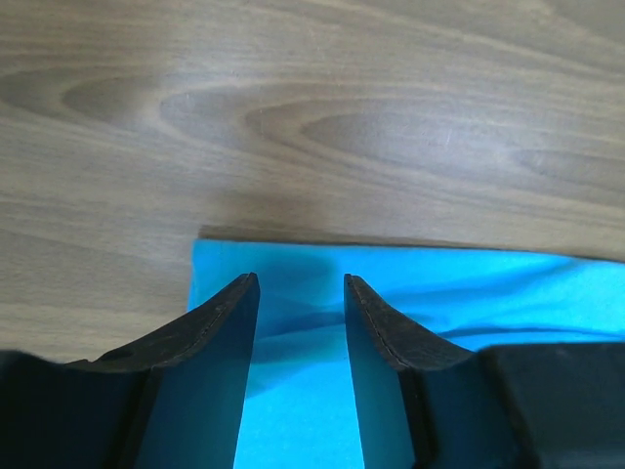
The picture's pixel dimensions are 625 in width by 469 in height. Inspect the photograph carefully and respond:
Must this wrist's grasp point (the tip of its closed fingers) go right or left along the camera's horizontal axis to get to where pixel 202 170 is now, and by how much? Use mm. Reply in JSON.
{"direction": "left", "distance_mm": 41}

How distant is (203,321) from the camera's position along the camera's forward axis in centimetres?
9.4

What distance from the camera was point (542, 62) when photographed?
0.161 meters

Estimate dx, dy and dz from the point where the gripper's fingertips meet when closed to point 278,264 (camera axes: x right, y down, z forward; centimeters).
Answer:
(-1.0, -0.5, 2.1)

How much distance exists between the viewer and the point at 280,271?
0.562 feet

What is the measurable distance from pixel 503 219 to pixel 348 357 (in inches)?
3.90

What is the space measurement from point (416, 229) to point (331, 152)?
2.07 inches

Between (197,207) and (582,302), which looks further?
(582,302)

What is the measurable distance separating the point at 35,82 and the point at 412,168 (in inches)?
6.01

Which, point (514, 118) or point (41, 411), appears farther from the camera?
point (514, 118)

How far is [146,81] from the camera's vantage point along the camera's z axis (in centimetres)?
14.6

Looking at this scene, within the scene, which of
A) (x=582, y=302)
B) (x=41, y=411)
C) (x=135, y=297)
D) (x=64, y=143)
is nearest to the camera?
(x=41, y=411)

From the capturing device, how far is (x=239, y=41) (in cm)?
14.6

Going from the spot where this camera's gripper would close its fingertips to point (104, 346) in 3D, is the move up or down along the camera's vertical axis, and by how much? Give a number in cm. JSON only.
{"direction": "down", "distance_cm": 3.3}

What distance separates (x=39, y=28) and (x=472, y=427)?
0.181 m

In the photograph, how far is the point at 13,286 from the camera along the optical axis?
0.163m

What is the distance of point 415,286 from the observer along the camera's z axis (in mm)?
181

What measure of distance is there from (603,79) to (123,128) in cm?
20.4

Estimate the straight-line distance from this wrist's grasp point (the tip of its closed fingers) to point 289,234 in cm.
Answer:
2.8

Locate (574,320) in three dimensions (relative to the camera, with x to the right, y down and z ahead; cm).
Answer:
(13.2, 4.1, 19.3)

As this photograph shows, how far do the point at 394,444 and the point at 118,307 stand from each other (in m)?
0.145

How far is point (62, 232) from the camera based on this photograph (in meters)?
0.159

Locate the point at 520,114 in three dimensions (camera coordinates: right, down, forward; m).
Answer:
(0.090, -0.055, 0.166)

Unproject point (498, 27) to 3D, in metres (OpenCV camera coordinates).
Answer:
(0.075, -0.087, 0.155)

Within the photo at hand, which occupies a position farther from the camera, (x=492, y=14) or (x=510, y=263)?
(x=510, y=263)

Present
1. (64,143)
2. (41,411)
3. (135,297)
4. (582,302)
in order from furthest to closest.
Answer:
(582,302) → (135,297) → (64,143) → (41,411)

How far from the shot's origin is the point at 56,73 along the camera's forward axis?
142 millimetres
